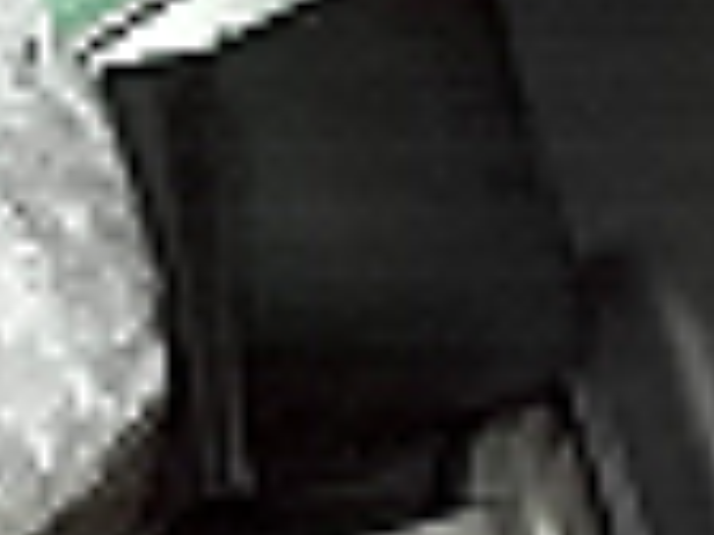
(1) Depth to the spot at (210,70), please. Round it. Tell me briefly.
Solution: 0.60 m.
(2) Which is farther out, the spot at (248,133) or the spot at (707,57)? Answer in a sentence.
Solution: The farther one is the spot at (248,133).
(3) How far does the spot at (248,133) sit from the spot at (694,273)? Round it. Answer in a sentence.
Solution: The distance is about 0.25 m.
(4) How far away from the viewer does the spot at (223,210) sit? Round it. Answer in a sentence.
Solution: The depth is 0.57 m.
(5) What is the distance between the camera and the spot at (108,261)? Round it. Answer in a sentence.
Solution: It's about 0.34 m away.
